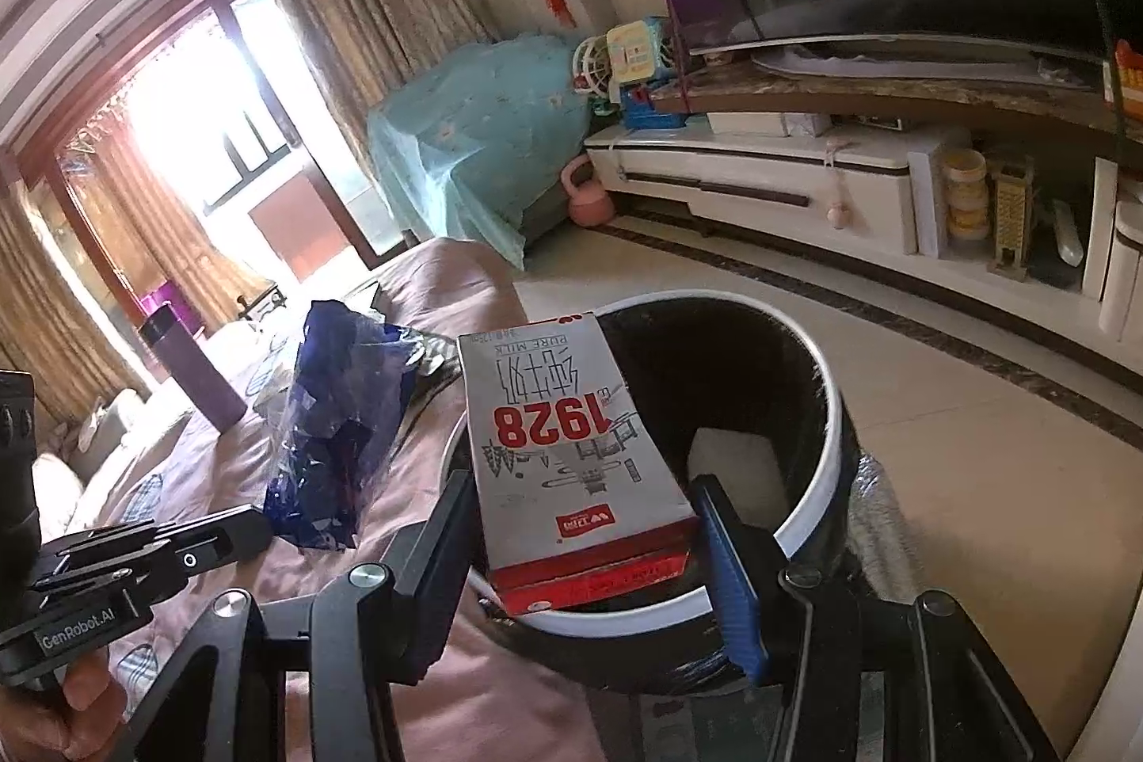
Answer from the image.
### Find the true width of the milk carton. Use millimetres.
Approximately 45 mm

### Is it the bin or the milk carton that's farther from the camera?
The bin

